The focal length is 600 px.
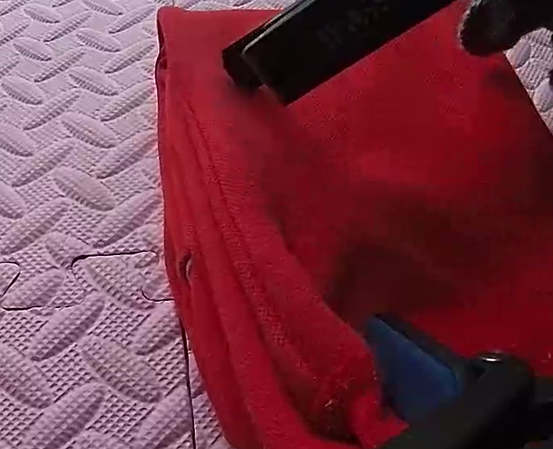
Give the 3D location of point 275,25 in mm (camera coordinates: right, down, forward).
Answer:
(1, -51, 148)

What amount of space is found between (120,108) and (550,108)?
0.230m

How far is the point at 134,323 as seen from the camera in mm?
213

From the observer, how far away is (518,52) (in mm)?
331

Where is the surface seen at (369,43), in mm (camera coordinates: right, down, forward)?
(24, -44, 143)

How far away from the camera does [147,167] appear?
25.9 centimetres

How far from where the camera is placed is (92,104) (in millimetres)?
282

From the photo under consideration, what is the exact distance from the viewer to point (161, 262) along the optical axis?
0.756ft

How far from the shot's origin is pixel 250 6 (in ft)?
1.120

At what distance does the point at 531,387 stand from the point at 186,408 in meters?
0.130

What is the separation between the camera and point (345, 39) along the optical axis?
14.4 centimetres

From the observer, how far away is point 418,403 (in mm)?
117

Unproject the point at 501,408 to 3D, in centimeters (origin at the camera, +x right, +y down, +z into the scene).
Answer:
(3.6, 2.8, 8.5)

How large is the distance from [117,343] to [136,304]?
0.017 metres

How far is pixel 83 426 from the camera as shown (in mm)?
186
